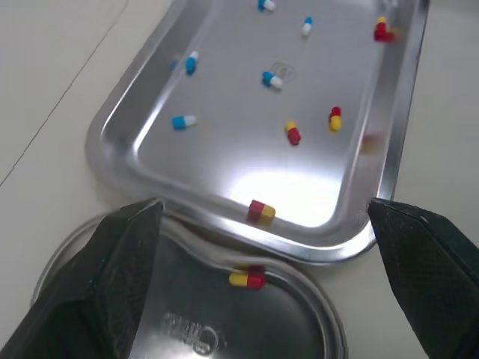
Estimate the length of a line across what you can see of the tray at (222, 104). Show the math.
Physical span ≈ 21.7 cm
Edges: (117, 85), (403, 138)
Span in pixels = √((403 − 117)² + (138 − 85)²) = 291 px
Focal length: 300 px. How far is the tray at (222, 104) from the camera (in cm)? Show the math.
Distance from the camera = focal length × physical span / span in pixels = 300 × 21.7 / 291 = 22.4 cm
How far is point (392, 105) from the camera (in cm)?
22.2
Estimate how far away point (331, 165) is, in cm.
22.2
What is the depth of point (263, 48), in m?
0.272
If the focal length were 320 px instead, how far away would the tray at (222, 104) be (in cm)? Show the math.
Distance from the camera = focal length × physical span / span in pixels = 320 × 21.7 / 291 = 23.9 cm
